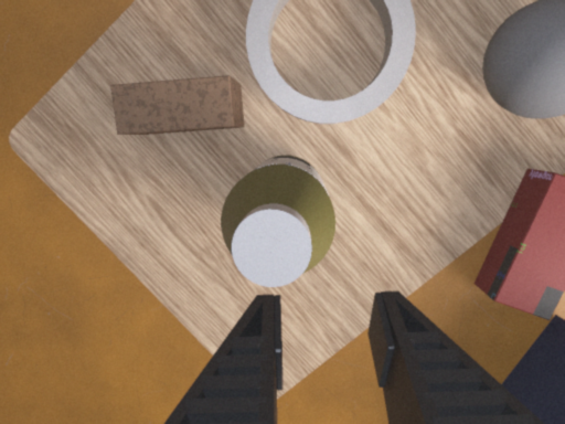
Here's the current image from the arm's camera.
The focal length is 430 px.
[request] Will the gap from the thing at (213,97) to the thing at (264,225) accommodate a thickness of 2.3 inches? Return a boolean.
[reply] false
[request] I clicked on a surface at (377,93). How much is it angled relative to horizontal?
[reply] approximately 0°
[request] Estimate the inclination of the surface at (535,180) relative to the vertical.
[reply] approximately 0°
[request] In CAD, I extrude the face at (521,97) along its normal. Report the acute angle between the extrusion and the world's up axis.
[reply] approximately 63°
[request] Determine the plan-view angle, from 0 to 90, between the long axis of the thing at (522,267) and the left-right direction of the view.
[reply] approximately 71°
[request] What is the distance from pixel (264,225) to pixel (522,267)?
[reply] approximately 7.8 inches
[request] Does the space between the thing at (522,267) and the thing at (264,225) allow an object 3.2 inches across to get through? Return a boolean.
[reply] true
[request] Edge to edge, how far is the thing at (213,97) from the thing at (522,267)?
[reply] approximately 7.6 inches
